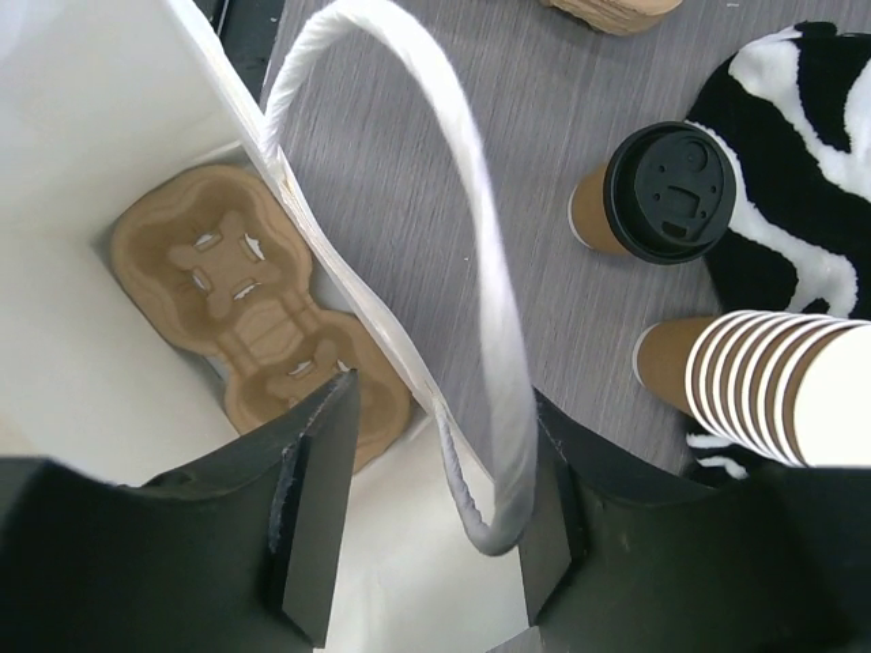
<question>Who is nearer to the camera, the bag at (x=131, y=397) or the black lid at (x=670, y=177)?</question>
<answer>the bag</answer>
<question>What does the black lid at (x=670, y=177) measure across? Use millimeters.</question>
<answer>approx. 82 millimeters</answer>
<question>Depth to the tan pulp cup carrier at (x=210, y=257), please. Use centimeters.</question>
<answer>approx. 34.7 centimeters</answer>
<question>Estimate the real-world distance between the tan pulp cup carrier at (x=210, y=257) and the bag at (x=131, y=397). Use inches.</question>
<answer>approx. 5.1 inches</answer>
